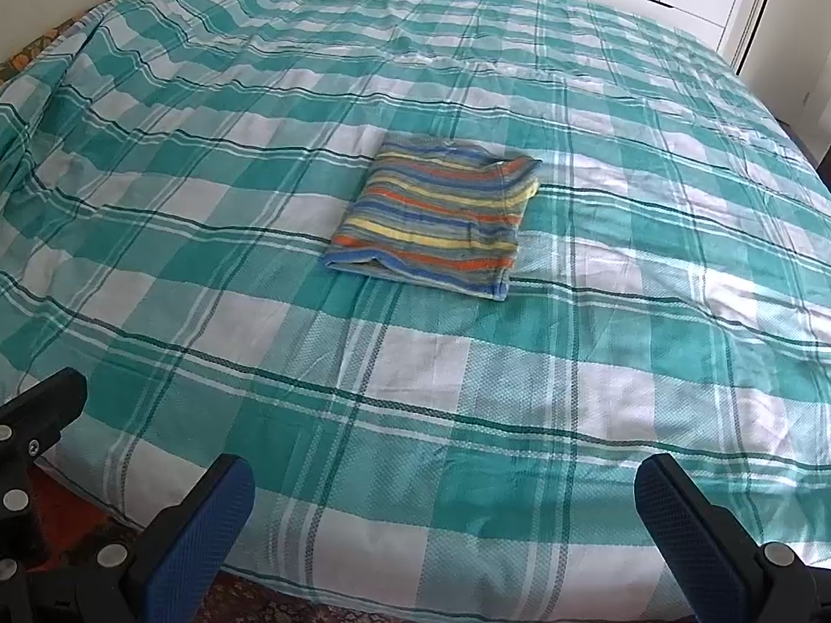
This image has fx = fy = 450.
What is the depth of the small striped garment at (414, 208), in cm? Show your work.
Physical span ≈ 18.2 cm
Edges: (356, 197), (518, 229)
Apparent span = √((518 - 356)² + (229 - 197)²) = 165 px
Depth = focal length · physical span / apparent span = 450 · 18.2 / 165 = 49.6 cm
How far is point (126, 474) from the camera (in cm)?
28.9
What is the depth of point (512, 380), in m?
0.377
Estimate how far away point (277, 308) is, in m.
0.407
